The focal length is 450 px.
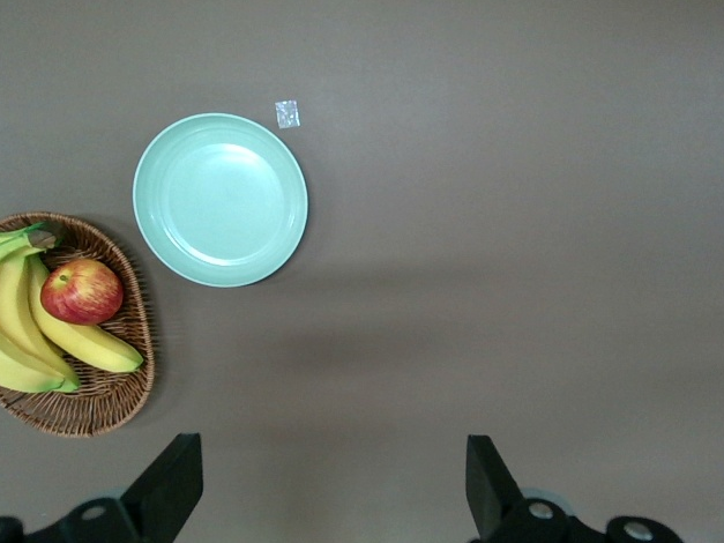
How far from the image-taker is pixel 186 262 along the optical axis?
536 millimetres

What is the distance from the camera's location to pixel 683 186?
1.803ft

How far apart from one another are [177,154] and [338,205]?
0.196 meters

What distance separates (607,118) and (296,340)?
0.467 meters

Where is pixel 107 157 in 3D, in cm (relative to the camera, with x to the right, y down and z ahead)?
(-29.9, -13.4, 52.4)

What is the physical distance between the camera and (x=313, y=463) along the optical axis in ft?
1.997

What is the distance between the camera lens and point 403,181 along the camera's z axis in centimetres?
53.9

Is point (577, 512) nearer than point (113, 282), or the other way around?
point (113, 282)

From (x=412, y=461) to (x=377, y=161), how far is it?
1.326 feet

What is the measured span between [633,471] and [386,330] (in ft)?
1.353

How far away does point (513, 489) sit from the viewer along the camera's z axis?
0.115 meters

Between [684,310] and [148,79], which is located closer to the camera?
[148,79]

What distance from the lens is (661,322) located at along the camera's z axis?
584mm

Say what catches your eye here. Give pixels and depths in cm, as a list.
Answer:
- small pale scrap (288, 113): 52.1 cm
- wicker basket (106, 409): 56.6 cm
- pale green plate (219, 199): 53.3 cm
- apple (81, 291): 47.9 cm

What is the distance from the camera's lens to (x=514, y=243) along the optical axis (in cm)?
55.7

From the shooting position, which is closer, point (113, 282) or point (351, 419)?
point (113, 282)

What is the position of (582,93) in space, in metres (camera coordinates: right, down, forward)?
(0.260, -0.210, 0.524)

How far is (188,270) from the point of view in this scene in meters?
0.533
